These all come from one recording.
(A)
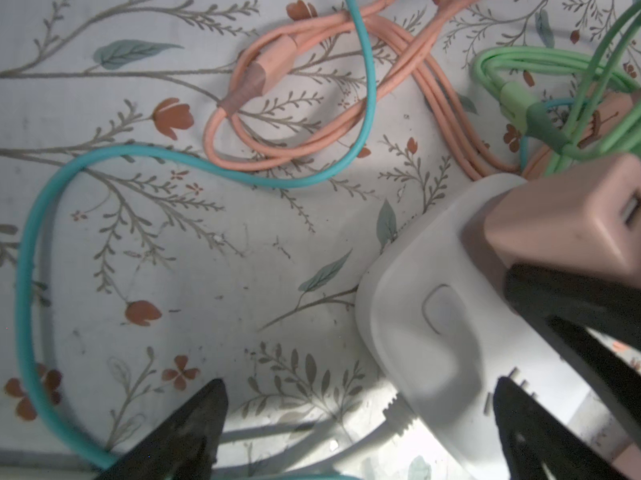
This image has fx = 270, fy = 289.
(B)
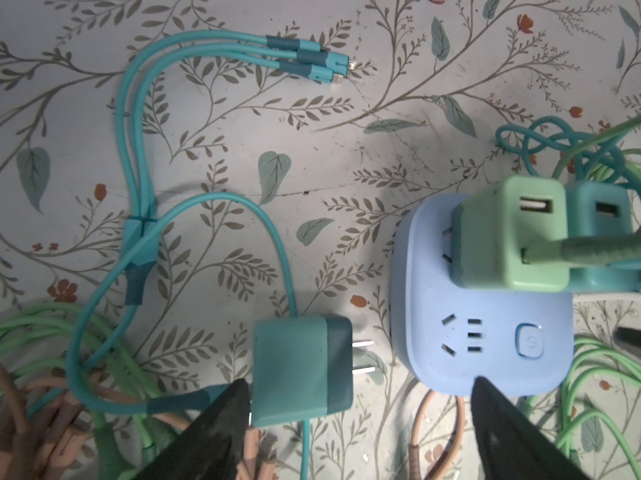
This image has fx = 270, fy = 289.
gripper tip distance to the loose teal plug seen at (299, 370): 4.0 centimeters
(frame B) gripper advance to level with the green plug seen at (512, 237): 2.4 centimeters
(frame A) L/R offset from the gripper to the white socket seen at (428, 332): 2.6 centimeters right
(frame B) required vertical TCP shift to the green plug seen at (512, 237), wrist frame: 4.5 centimeters up
